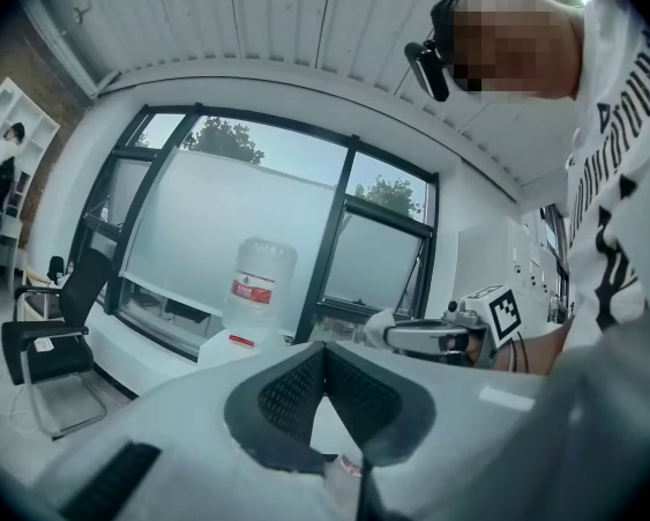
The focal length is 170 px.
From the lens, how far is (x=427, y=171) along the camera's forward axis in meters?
1.604

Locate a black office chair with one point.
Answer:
(51, 347)

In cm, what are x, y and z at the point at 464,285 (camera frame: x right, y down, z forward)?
(96.1, 17.8, 101.0)

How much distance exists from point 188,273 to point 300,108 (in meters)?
1.694

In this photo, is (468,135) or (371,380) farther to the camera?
(468,135)

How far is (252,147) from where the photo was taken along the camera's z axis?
1334mm

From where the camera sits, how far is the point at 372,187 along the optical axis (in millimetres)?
1534

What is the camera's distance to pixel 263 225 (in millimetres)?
1269

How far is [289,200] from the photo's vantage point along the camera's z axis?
4.332 ft

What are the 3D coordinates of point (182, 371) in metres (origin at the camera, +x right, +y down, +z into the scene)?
(-0.953, 0.753, 0.861)

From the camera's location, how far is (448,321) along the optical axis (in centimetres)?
22.8

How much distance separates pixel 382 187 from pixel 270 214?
106.8cm

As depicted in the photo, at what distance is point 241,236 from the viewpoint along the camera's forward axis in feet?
4.056

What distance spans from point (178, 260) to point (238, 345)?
1.006m

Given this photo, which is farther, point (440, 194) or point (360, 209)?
point (440, 194)

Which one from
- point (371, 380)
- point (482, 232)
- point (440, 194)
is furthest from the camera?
point (440, 194)

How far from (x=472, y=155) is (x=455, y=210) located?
2.546 feet

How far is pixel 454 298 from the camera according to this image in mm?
1064
